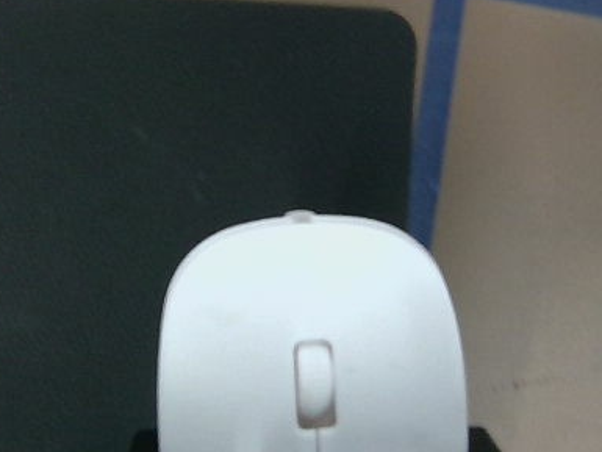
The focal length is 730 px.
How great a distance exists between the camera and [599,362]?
0.241 meters

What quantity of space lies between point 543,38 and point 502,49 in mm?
13

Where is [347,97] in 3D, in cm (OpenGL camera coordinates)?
(1.4, 3.8, -21.5)

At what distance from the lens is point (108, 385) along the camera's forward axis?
20.9cm

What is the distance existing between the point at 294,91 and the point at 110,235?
2.66 inches

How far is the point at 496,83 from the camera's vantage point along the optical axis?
0.224 metres

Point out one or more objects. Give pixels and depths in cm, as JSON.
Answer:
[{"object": "black mat", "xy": [64, 221], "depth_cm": 20.2}, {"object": "white mouse", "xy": [313, 408], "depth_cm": 13.3}]

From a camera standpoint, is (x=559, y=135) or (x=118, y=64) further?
(x=559, y=135)

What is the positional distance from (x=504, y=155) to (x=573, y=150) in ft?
0.074

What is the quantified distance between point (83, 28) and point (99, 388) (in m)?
0.103

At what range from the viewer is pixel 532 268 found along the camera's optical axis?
0.233m

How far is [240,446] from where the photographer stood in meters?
0.132

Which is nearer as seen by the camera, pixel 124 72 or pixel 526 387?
pixel 124 72

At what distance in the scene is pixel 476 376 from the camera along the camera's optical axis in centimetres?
23.3

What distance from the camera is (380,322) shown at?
135mm

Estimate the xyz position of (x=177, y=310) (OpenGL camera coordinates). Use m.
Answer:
(-0.023, -0.015, -0.132)

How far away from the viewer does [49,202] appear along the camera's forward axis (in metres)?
0.200
